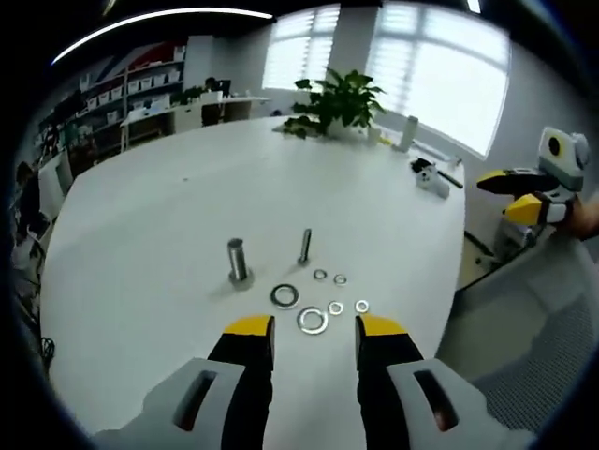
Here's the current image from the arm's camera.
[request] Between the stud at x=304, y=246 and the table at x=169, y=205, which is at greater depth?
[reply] table
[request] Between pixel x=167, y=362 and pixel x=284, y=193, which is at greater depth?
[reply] pixel x=284, y=193
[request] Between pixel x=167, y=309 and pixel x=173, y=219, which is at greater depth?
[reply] pixel x=173, y=219
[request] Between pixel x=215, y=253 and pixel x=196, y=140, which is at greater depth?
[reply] pixel x=196, y=140
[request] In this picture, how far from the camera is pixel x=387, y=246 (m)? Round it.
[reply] 0.33
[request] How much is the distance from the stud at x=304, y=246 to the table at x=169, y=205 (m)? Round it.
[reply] 0.29
